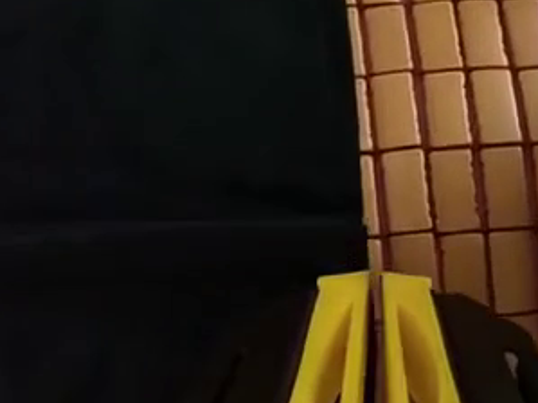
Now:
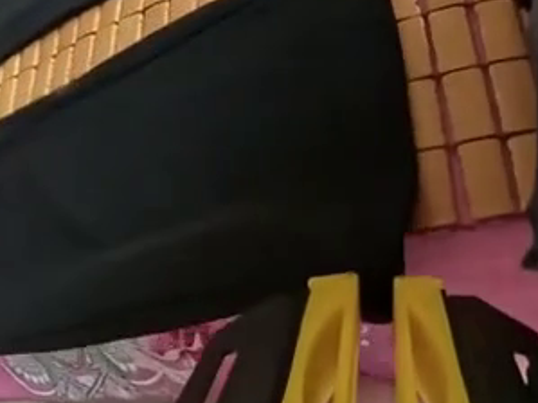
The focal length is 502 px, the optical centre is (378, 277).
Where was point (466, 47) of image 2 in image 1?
[526, 286]
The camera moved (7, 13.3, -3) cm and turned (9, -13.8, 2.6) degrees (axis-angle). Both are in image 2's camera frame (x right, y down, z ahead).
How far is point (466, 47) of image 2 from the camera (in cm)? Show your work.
In image 1: (526, 286)
Lens distortion: too large to triangulate
Depth by eye: about 21.1 cm
